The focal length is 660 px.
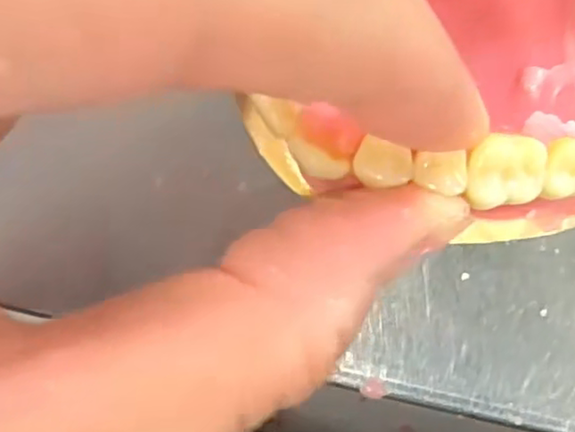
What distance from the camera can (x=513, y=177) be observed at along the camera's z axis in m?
0.077

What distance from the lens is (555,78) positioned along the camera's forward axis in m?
0.093

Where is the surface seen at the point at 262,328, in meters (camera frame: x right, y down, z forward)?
(-0.002, 0.011, 0.065)

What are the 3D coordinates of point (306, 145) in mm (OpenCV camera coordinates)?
(2, -8, 74)

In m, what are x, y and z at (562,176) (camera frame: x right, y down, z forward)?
(0.034, -0.005, 0.079)

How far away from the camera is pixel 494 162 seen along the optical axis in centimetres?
7.6

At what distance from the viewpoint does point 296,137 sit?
74 millimetres

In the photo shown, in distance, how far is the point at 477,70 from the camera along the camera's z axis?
9.2 centimetres

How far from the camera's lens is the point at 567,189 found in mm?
80

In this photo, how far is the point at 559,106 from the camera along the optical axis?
91 mm

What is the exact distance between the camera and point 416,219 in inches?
2.82

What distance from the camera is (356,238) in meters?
0.070
